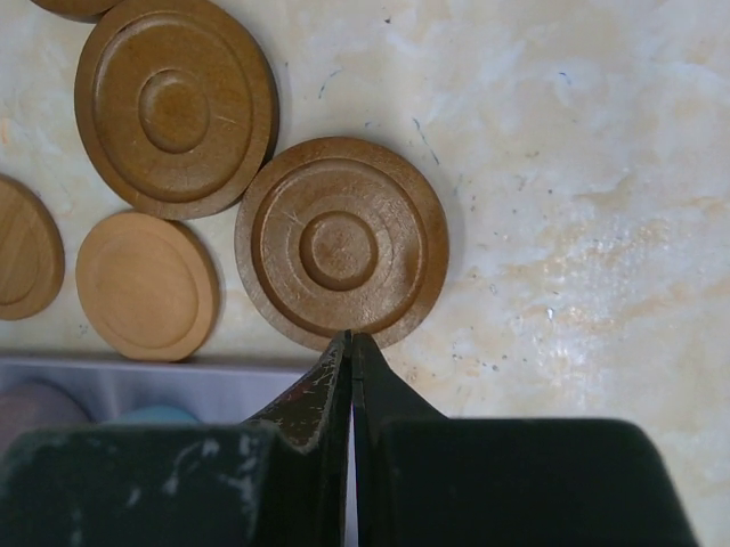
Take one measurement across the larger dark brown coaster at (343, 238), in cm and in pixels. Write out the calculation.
Actual size ≈ 10.7 cm
Edges: (236, 248), (447, 237)
Apparent size = sqrt((447 - 236)^2 + (248 - 237)^2) = 211 px
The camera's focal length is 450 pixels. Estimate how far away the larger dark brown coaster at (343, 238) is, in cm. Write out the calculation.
Distance = focal length * actual size / apparent size = 450 * 10.7 / 211 = 22.8 cm
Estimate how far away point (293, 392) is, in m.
0.092
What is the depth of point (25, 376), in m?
0.287
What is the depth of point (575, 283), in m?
0.213
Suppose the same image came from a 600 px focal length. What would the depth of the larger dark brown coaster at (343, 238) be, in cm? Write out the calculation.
Distance = focal length * actual size / apparent size = 600 * 10.7 / 211 = 30.4 cm
